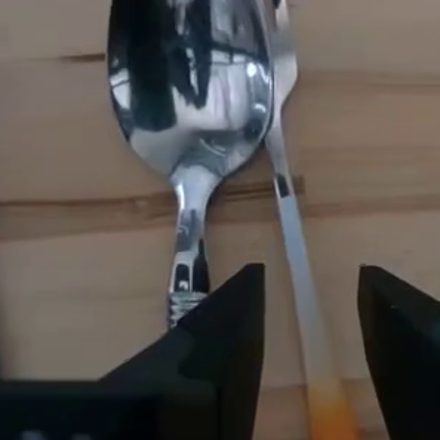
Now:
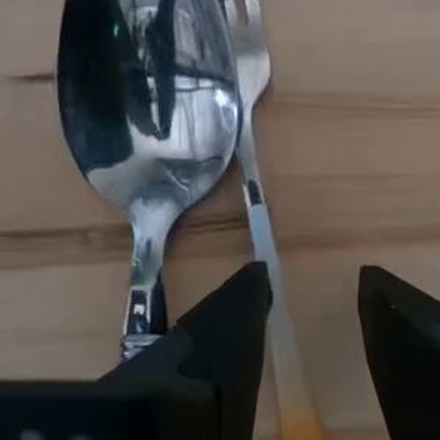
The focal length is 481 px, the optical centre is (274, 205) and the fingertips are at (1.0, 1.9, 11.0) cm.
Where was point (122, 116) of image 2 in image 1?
[165, 93]
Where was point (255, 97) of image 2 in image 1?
[284, 96]
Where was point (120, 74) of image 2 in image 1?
[165, 56]
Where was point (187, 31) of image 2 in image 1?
[222, 12]
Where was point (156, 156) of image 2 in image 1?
[195, 128]
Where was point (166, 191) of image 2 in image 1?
[206, 162]
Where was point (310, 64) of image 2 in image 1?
[334, 44]
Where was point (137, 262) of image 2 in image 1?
[182, 229]
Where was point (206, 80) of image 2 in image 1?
[240, 56]
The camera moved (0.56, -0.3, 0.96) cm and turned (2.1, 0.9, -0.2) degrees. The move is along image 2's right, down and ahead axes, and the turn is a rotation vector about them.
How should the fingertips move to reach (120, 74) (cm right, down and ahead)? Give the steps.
Same point in image 1: (165, 56)
Lens distortion: small
Corrected for the turn = (165, 56) rotated by (-2.1, -0.9, 0.2) degrees = (159, 74)
Disparity in x = 159 - 120 = 39 px
Pixels from centre = 159 - 274 = -115 px
Depth = (focal length * move right - pixels from centre * move ahead) / disparity = (481 * 0.56 - (-115) * 0.96) / 39 = (269.36 - (-110.4)) / 39 = 379.76 / 39 = 9.7 cm
Right of the camera = (x - centre x) * depth / focal length = (120 - 274) * 9.7 / 481 = -3.1 cm
Down from the camera = (y - centre y) * depth / focal length = (74 - 205) * 9.7 / 481 = -2.6 cm
Offset = (right, down, depth) - fingertips = (-3.1, -2.6, 9.7) - (1.0, 1.9, 11.0) = (-4.1, -4.5, -1.3) cm
Would closing now pinch that exact spot? no
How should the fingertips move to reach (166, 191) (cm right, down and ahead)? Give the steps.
Same point in image 1: (206, 162)
Lens distortion: small
Corrected for the turn = (206, 162) rotated by (-2.1, -0.9, 0.2) degrees = (199, 179)
Disparity in x = 199 - 166 = 33 px
Pixels from centre = 199 - 274 = -75 px
Depth = (focal length * move right - pixels from centre * move ahead) / disparity = (481 * 0.56 - (-75) * 0.96) / 33 = (269.36 - (-72)) / 33 = 341.36 / 33 = 10.3 cm
Right of the camera = (x - centre x) * depth / focal length = (166 - 274) * 10.3 / 481 = -2.3 cm
Down from the camera = (y - centre y) * depth / focal length = (191 - 205) * 10.3 / 481 = -0.3 cm
Offset = (right, down, depth) - fingertips = (-2.3, -0.3, 10.3) - (1.0, 1.9, 11.0) = (-3.3, -2.2, -0.7) cm
Would closing now pinch that exact spot? no
